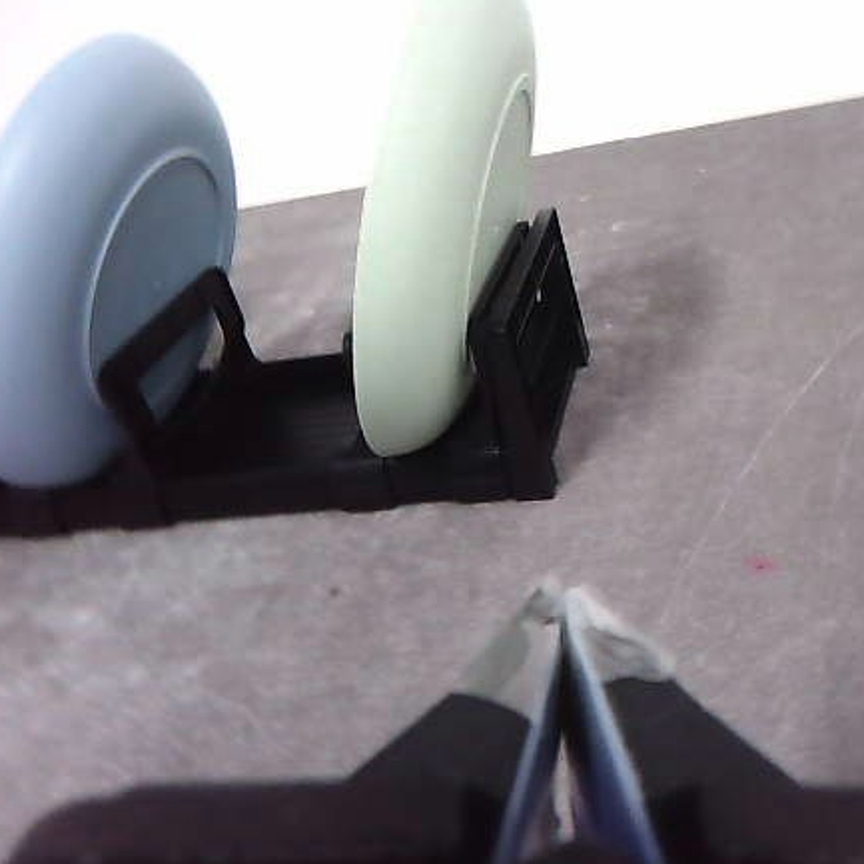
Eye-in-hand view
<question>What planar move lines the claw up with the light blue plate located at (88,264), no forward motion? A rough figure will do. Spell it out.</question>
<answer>seven inches to the left, zero inches up</answer>
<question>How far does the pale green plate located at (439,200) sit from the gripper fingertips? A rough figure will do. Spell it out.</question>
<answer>seven inches</answer>
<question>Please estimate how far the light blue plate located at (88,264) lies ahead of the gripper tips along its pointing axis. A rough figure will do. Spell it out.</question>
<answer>nine inches</answer>
